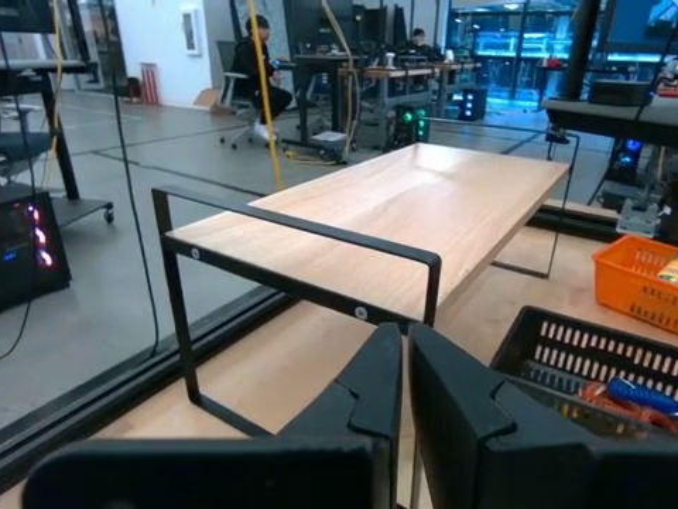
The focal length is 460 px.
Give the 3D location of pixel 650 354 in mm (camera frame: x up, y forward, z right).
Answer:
(-85, 372, 264)

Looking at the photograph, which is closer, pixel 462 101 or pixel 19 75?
pixel 19 75

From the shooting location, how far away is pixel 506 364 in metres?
0.371

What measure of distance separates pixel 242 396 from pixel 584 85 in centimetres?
116.9

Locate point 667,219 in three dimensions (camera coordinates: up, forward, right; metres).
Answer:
(0.051, 0.652, 0.489)

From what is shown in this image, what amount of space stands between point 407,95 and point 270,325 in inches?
158.21

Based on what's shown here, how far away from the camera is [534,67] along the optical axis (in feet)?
12.691

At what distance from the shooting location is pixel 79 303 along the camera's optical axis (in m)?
2.138

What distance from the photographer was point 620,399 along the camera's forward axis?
0.349 m

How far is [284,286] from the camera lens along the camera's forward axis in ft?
0.904

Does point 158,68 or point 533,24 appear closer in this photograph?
point 533,24

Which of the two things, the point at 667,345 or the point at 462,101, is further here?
the point at 462,101

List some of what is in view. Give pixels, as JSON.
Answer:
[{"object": "seated person", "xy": [252, 61]}]

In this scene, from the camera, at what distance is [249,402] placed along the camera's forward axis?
0.393m

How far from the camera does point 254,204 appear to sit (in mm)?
390

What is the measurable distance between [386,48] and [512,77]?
113.6 cm

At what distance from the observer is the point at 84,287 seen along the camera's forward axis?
2277 millimetres

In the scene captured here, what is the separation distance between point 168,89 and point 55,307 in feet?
12.741
